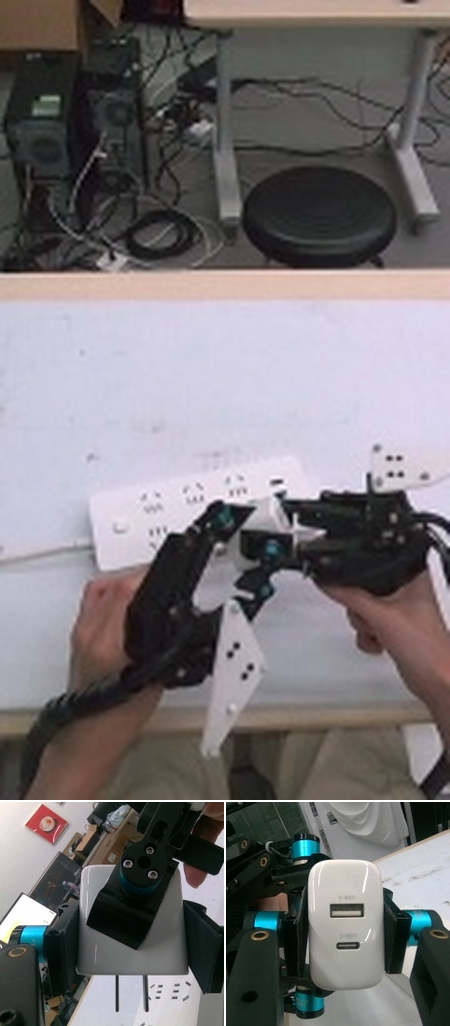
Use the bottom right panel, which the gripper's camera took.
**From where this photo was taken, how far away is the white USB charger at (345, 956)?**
Around 8.6cm

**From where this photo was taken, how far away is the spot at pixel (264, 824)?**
Around 223.2cm

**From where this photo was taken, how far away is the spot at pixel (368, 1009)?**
Around 20.6cm

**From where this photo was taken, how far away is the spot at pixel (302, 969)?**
Around 8.7cm

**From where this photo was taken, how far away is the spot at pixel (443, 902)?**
Around 31.9cm

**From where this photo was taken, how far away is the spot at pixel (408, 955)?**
Around 21.0cm

